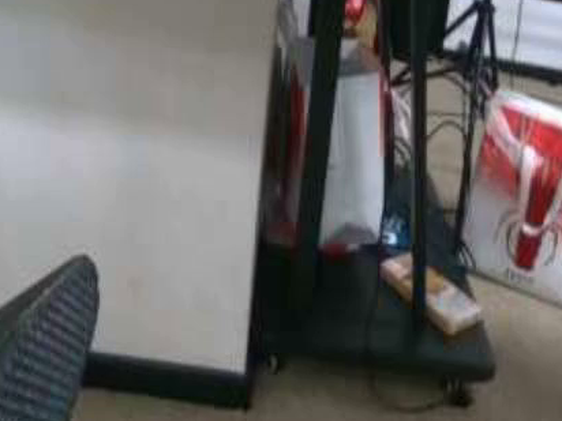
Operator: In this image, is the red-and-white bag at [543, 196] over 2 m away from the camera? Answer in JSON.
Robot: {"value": false}
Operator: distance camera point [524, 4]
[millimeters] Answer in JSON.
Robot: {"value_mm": 2800}
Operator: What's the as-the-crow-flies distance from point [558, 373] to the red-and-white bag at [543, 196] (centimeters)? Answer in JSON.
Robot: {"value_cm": 28.1}
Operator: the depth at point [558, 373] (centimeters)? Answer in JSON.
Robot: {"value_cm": 120.4}
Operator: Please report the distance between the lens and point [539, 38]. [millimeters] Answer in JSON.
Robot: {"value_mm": 2844}
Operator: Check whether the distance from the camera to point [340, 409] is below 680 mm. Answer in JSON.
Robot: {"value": false}
